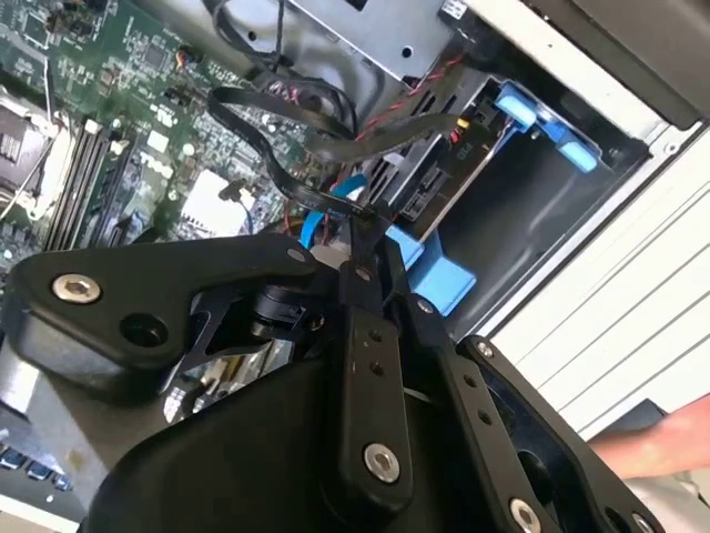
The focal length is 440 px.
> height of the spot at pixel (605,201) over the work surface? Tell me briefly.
Its height is 0.157 m.
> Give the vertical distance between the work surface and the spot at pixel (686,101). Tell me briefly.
It's 0.162 m up.
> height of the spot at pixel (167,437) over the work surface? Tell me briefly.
Its height is 0.291 m.
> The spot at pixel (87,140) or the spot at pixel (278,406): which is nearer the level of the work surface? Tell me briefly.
It's the spot at pixel (87,140).
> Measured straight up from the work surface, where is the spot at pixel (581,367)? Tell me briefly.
It's 0.000 m up.
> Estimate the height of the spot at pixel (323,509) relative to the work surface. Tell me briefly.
Its height is 0.294 m.
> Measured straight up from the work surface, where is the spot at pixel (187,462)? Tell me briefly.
It's 0.294 m up.
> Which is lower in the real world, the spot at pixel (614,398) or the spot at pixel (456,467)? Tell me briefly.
The spot at pixel (614,398) is lower.
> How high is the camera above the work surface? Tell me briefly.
It's 0.332 m up.
